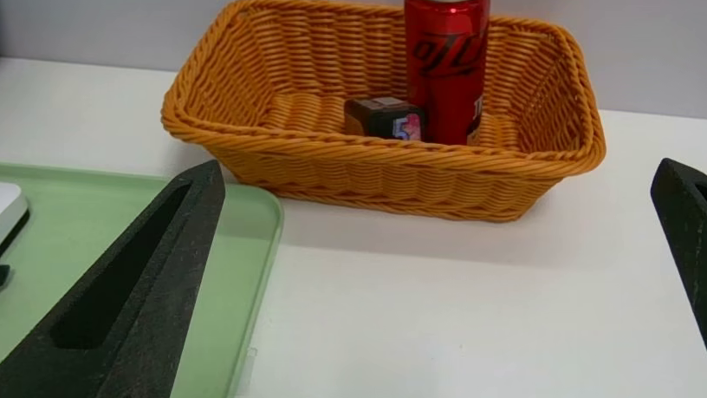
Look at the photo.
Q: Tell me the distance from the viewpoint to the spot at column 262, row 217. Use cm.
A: Around 42 centimeters.
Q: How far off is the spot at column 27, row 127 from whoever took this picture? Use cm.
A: It's 51 centimeters away.
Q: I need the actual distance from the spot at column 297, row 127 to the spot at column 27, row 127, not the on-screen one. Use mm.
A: They're about 238 millimeters apart.
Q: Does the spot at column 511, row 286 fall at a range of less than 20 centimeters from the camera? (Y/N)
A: N
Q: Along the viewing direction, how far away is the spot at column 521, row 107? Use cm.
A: The camera is 49 centimeters from the spot at column 521, row 107.
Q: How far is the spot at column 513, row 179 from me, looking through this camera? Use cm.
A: The camera is 35 centimeters from the spot at column 513, row 179.
